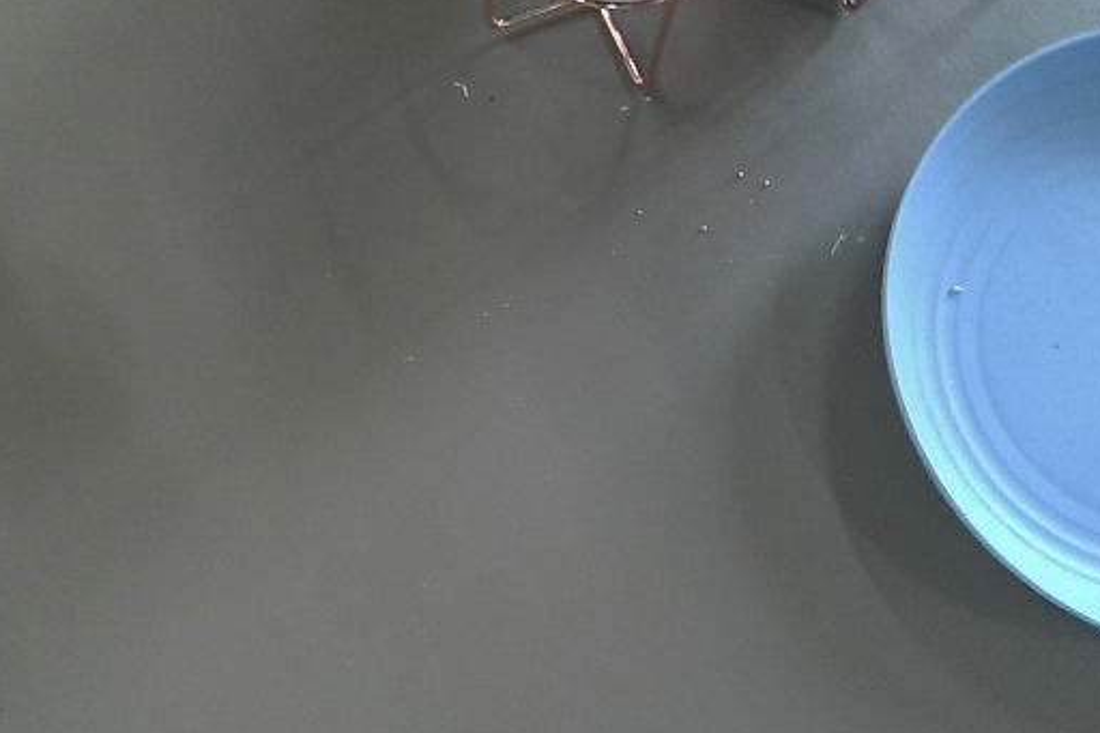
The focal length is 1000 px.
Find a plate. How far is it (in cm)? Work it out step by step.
Location: (1049, 267)
Edges: (1049, 48), (1049, 596)
Apparent size = 596 - 48 = 548 px
Physical size ≈ 19.5 cm
Distance from the camera = focal length * physical size / apparent size = 1000 * 19.5 / 548 = 35.6 cm
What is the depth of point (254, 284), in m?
0.364
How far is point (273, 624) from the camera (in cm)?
34.7
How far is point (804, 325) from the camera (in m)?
0.368
